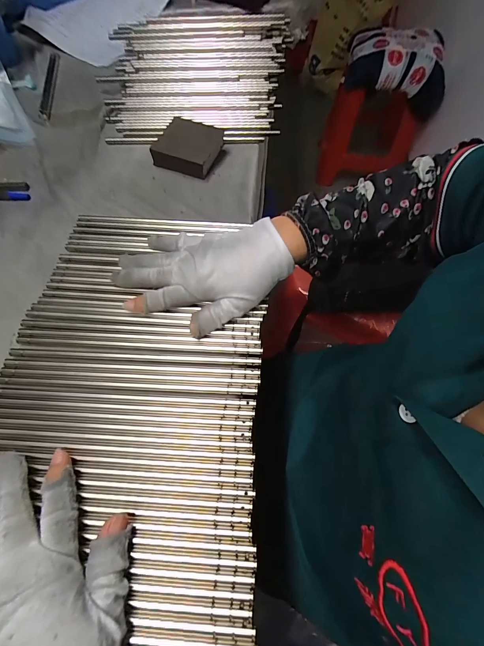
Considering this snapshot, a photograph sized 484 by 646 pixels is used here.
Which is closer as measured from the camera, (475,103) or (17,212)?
(17,212)

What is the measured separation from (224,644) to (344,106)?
143.1 cm

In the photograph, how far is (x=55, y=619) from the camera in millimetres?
159

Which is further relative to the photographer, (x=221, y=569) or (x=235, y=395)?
(x=235, y=395)

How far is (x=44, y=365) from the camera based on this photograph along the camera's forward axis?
0.869 feet

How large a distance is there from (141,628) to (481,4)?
1817 millimetres

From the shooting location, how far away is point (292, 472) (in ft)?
1.040

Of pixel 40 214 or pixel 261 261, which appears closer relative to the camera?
pixel 261 261

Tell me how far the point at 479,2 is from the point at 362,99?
1.643ft

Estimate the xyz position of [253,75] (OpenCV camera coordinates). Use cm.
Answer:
(1.8, -38.7, 46.1)

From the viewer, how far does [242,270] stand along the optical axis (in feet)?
0.856

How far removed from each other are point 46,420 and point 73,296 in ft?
0.401

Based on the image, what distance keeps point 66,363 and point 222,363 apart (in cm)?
14.0

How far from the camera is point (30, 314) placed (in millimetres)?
290

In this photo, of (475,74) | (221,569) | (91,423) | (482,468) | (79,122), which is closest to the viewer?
(482,468)

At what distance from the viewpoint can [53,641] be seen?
0.153m

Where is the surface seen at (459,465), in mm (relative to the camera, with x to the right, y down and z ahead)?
(90, 58, 121)

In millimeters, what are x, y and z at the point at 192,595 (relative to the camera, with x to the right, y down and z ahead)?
(-31, 172, 186)

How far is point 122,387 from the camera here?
25.3 cm

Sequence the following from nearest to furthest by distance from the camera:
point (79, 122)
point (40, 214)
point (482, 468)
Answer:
1. point (482, 468)
2. point (40, 214)
3. point (79, 122)

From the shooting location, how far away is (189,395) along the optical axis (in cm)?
24.8

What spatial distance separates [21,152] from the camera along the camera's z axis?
0.416 meters

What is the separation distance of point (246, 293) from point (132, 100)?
41.4 centimetres
